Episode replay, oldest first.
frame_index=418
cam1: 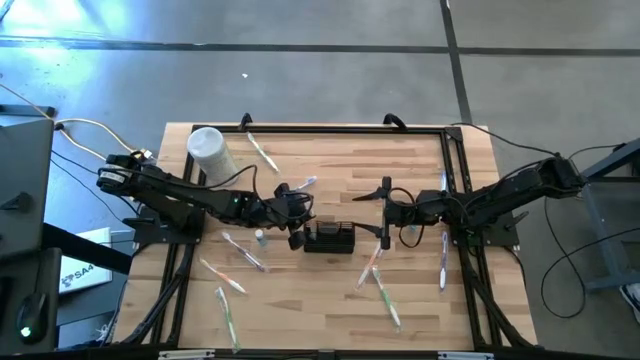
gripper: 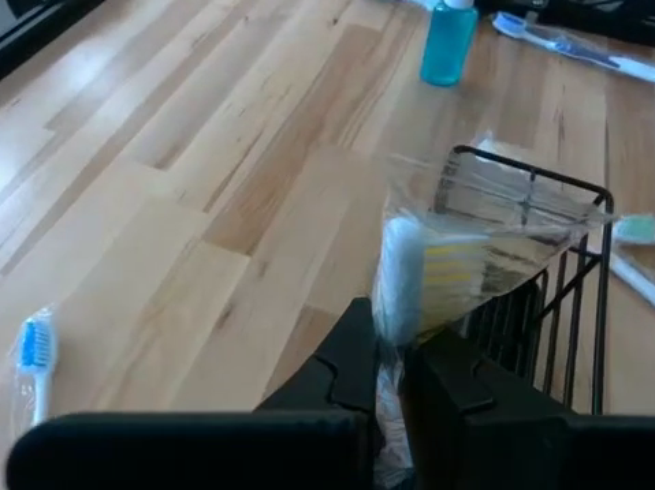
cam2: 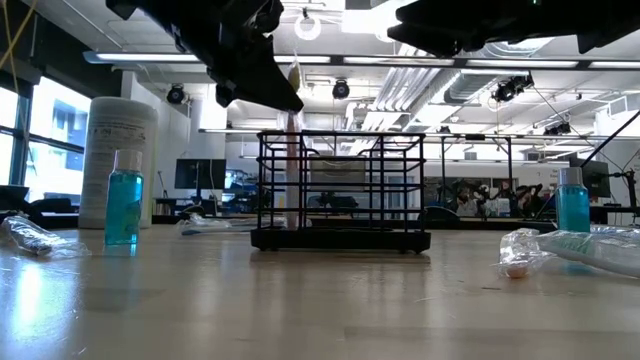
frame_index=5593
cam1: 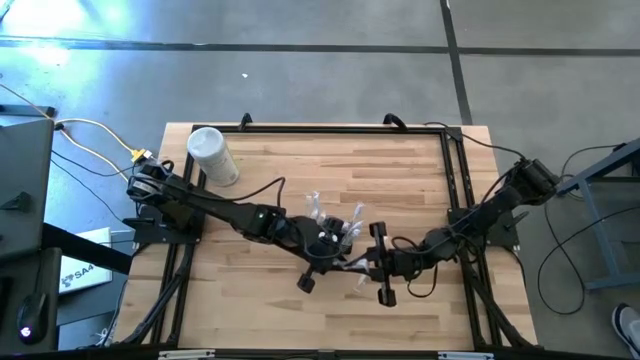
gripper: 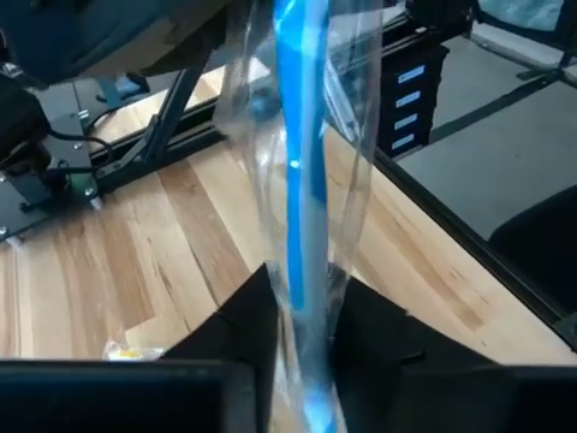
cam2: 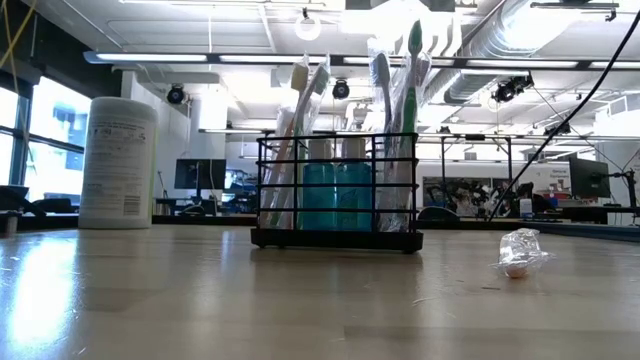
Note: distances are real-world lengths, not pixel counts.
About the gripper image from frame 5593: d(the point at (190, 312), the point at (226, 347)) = 0.319 metres
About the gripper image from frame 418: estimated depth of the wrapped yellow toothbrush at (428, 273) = 0.081 metres
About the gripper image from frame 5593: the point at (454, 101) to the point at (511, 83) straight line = 0.279 metres
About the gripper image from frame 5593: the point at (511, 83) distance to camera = 1.833 metres
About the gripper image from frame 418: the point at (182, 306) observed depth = 0.268 metres
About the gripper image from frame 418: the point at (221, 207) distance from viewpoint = 0.311 metres
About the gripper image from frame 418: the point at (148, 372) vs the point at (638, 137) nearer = the point at (148, 372)
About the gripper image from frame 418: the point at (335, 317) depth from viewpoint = 0.266 metres
